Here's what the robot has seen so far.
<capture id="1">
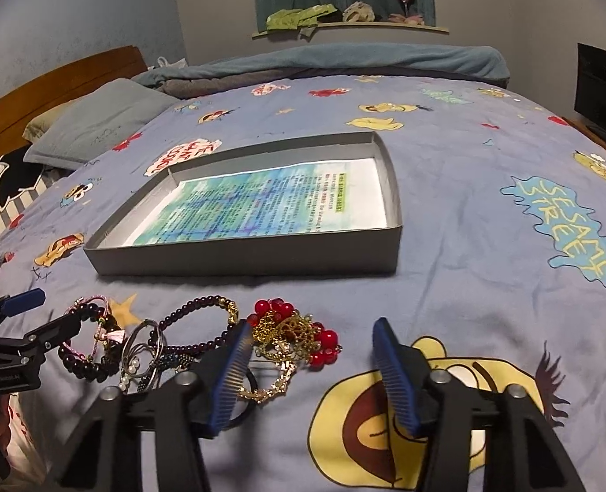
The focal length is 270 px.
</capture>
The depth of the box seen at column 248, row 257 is 0.175 m.
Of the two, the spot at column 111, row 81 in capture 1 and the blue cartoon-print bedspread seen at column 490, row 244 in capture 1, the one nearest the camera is the blue cartoon-print bedspread seen at column 490, row 244 in capture 1.
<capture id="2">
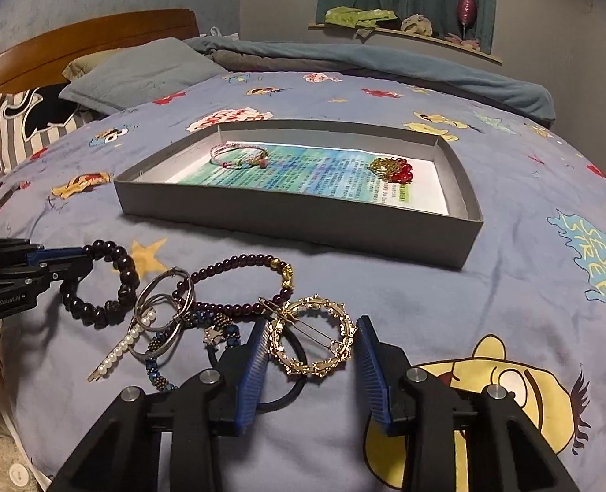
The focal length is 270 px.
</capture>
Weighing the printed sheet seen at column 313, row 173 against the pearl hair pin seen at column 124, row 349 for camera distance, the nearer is the pearl hair pin.
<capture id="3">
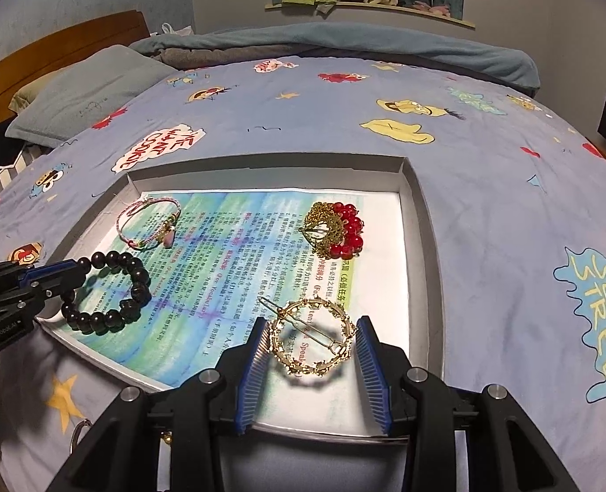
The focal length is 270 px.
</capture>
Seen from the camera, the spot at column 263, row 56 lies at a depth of 0.884 m.
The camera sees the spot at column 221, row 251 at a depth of 0.193 m.
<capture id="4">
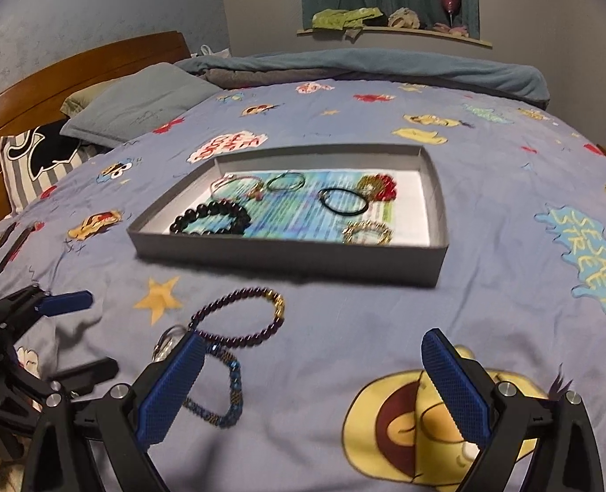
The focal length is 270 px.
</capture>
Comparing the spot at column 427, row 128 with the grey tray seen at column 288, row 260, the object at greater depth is the spot at column 427, row 128.
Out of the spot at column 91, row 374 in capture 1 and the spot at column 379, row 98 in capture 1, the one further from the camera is the spot at column 379, row 98 in capture 1.
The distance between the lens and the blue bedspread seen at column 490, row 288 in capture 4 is 0.154 m.
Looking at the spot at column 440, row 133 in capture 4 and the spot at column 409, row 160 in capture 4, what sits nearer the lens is the spot at column 409, row 160 in capture 4.
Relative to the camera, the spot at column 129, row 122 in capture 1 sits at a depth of 0.817 m.
